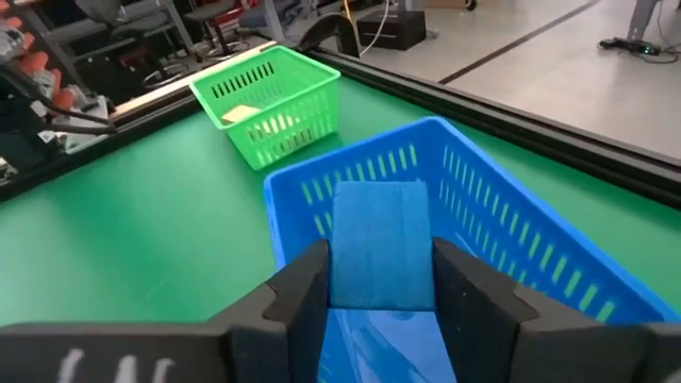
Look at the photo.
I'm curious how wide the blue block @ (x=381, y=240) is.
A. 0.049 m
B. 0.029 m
B
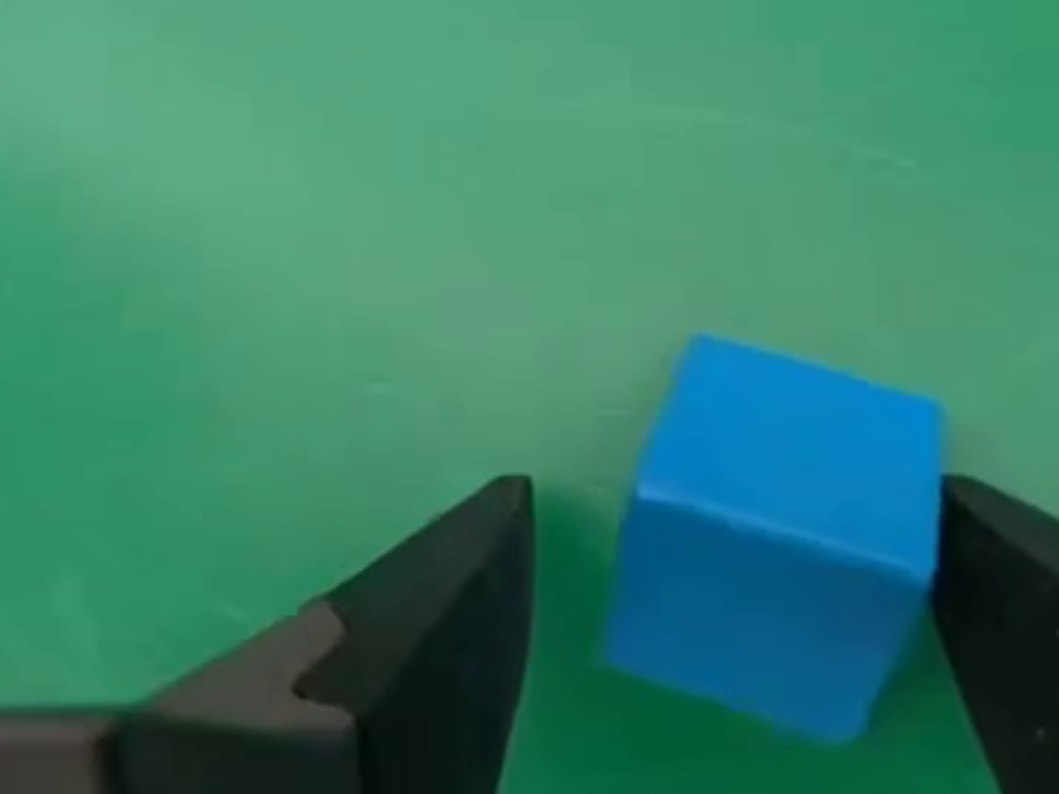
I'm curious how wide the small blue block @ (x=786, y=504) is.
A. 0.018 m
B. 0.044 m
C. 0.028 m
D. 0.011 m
C
